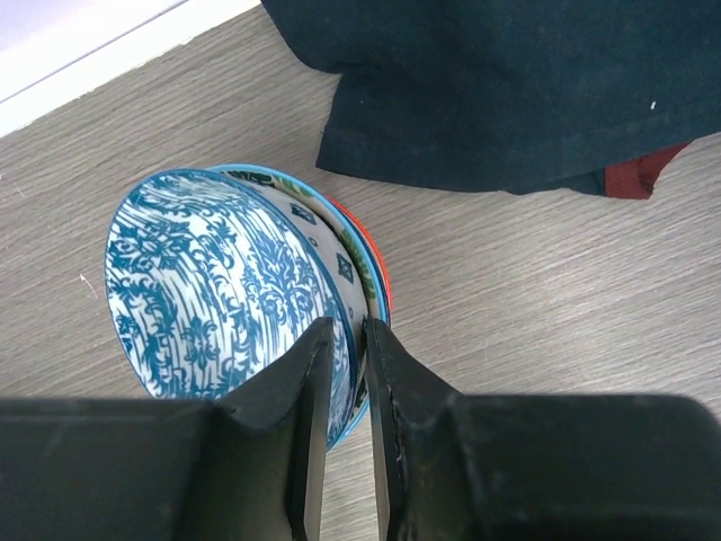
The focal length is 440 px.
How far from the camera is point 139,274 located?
0.186 meters

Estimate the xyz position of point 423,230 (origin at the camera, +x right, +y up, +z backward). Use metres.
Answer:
(0.038, 0.025, -0.249)

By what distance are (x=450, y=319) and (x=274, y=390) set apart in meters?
0.181

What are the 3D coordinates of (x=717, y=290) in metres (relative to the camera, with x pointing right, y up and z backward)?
(0.192, -0.008, -0.232)

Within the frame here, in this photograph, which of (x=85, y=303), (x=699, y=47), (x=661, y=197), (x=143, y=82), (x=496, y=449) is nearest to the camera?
(x=496, y=449)

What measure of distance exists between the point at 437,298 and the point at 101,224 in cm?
21.2

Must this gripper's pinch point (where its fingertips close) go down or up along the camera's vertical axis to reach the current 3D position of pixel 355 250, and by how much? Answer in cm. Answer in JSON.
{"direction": "up", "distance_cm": 2.7}

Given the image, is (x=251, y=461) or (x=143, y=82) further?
(x=143, y=82)

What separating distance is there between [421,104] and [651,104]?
10.2 centimetres

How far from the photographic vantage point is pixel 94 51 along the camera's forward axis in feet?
0.882

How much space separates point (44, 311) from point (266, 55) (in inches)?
8.54

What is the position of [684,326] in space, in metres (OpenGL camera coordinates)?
(0.178, -0.027, -0.236)

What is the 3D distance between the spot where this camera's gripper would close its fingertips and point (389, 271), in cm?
10.9

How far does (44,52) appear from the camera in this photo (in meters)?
0.261

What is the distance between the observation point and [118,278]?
183 mm

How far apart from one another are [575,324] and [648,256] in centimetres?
5.2

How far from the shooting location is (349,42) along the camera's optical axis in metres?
0.203

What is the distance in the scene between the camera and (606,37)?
18.3 centimetres

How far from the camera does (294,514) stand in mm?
70

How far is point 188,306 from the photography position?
0.636ft

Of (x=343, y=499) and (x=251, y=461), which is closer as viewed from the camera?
(x=251, y=461)

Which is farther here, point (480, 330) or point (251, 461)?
point (480, 330)

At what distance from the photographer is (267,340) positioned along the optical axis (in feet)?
0.638

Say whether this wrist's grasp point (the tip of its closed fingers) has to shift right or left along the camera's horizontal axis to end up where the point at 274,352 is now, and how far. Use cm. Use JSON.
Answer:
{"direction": "left", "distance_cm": 3.3}

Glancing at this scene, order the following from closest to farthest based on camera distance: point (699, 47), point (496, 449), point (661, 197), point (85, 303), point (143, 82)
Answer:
point (496, 449) → point (699, 47) → point (661, 197) → point (143, 82) → point (85, 303)

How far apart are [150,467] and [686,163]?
0.279 meters

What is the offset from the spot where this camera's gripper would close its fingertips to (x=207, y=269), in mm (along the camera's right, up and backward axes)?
(-61, 20, -41)
